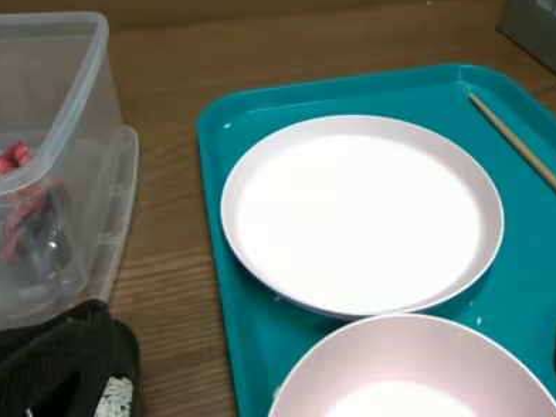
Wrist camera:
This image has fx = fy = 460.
sideways alignment to the white plate at pixel (362, 210) = Right by 2 cm.
lateral and vertical TCP move to the white bowl at pixel (403, 365) = Right by 3 cm and down by 11 cm.
TCP approach offset of the white bowl at pixel (403, 365) = 8 cm.
estimated depth of the white plate at pixel (362, 210) = 32 cm.
